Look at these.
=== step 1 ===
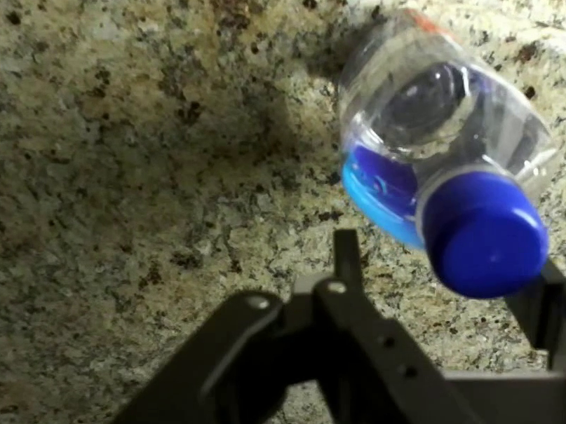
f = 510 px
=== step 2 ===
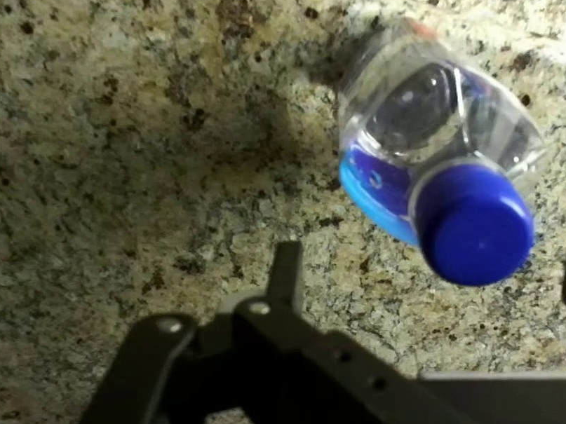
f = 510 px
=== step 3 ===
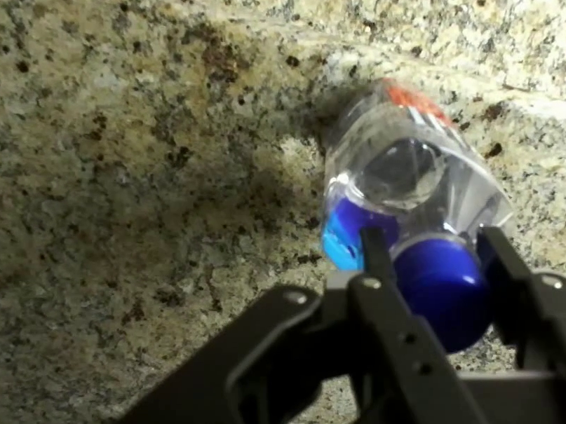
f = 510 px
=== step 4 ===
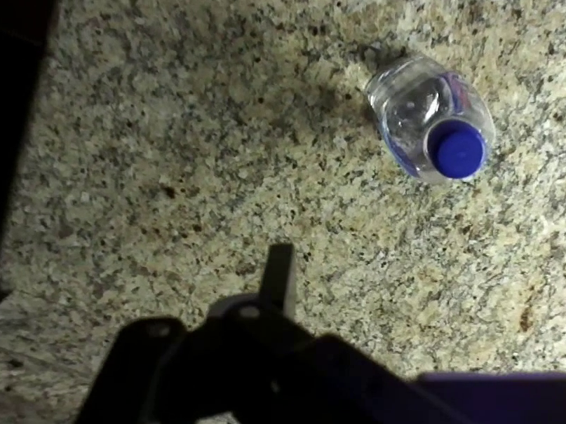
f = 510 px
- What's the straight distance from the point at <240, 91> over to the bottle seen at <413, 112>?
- ~0.178 meters
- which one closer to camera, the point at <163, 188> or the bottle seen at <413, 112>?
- the bottle seen at <413, 112>
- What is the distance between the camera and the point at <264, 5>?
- ~0.416 meters
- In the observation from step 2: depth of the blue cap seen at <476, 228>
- ~0.126 meters
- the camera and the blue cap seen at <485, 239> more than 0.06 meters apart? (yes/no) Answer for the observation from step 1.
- yes
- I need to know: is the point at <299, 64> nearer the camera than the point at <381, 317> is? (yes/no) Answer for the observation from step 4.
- yes
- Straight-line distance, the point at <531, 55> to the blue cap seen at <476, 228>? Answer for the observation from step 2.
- ~0.197 meters
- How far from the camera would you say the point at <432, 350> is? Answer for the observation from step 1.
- ~0.379 meters
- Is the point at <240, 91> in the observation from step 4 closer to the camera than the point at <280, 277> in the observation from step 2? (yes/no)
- no
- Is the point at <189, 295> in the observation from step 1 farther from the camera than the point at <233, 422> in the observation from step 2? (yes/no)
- no
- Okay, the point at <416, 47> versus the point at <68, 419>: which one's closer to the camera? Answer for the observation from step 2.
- the point at <416, 47>
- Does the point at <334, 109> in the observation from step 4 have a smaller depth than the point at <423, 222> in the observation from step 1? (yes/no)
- no
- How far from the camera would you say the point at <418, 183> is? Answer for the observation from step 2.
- ~0.147 meters
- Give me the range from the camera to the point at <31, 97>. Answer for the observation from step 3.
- ~0.321 meters
